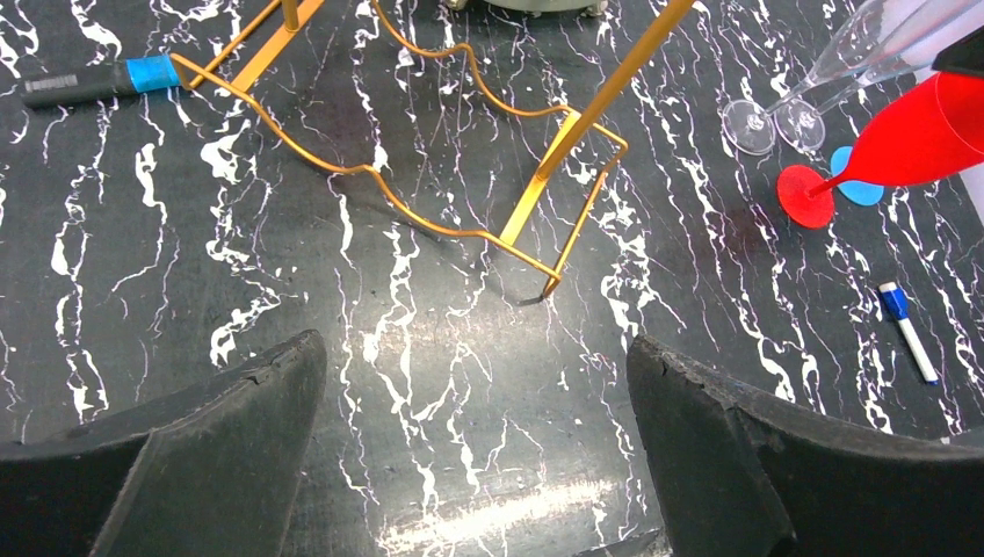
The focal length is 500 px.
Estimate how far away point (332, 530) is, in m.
0.349
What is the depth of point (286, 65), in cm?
43.3
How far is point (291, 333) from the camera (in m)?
0.377
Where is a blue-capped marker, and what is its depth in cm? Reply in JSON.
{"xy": [892, 296], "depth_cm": 52.6}
